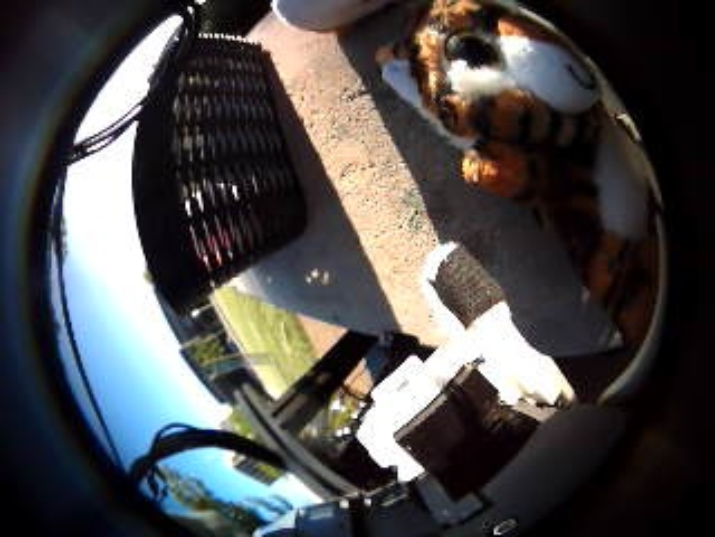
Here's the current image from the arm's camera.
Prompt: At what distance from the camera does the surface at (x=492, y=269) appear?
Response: 3.6 inches

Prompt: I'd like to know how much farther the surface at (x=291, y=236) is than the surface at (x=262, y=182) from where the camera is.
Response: 1.5 inches

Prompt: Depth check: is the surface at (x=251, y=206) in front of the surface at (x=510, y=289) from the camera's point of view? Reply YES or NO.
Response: NO

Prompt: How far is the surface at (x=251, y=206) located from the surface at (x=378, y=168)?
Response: 3.9 inches

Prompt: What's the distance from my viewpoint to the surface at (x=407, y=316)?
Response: 6.0 inches

